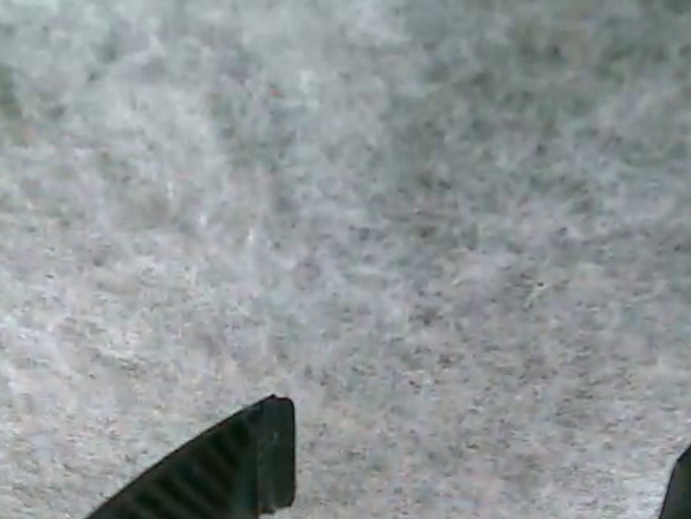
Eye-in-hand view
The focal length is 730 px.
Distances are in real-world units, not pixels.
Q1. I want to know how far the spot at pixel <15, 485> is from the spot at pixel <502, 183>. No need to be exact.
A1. ~17 cm

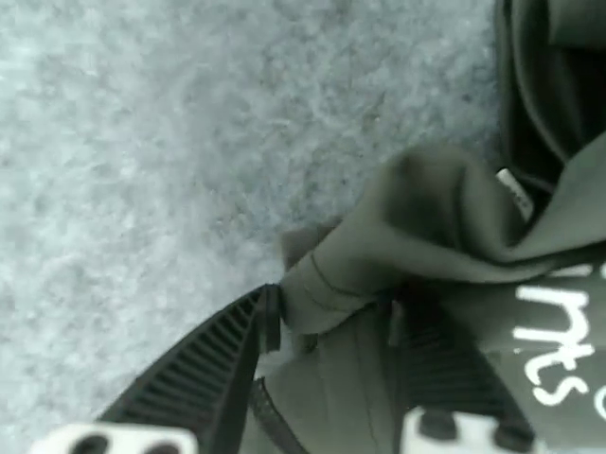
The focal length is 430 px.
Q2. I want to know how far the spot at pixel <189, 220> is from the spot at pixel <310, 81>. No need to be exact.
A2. ~6 cm

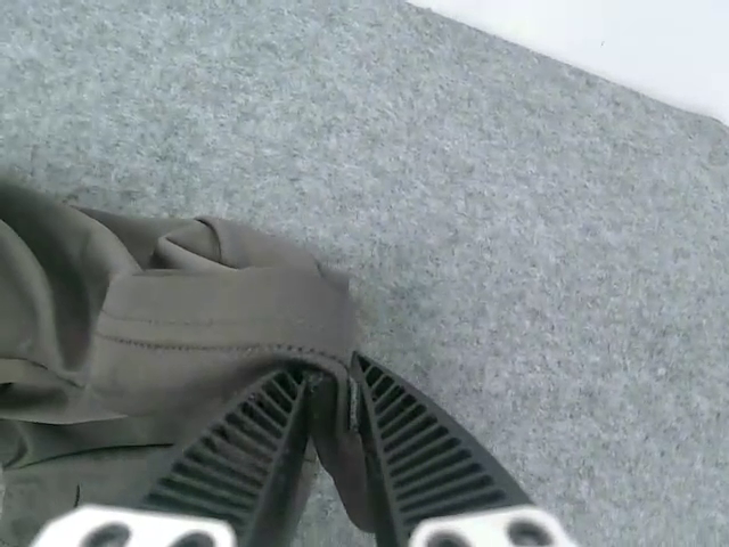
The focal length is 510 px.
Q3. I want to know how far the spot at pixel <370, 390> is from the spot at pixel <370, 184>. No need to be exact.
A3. ~24 cm

